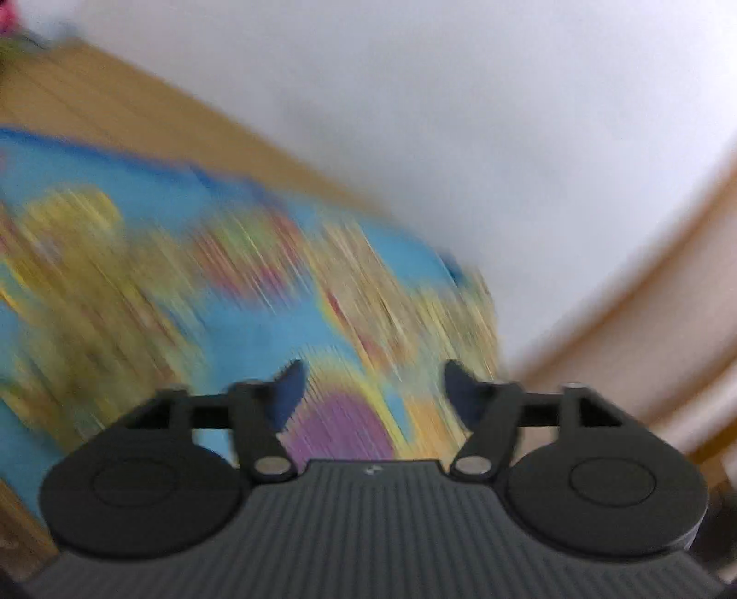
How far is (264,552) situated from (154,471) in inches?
1.17

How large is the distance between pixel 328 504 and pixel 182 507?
2.6 centimetres

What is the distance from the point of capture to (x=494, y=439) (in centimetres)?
6.8

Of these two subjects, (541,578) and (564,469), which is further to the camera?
(564,469)

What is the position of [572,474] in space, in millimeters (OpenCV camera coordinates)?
(38, 30, 53)

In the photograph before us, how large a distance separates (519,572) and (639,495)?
0.030 m

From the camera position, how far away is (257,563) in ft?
0.124

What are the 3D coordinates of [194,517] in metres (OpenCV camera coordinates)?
(-0.030, 0.033, 0.044)

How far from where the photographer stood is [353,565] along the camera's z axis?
3.9cm

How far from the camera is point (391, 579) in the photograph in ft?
0.120

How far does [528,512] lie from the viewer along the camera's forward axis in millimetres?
47

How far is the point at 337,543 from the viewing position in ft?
0.141

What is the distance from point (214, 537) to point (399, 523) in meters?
0.030

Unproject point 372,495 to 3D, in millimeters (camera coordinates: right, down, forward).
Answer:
(0, 31, 53)

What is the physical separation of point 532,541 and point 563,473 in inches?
0.69

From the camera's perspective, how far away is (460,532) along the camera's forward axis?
45mm

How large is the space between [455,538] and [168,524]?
0.046 metres

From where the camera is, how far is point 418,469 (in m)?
0.060

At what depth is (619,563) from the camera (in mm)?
31

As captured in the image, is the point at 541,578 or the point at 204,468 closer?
the point at 541,578
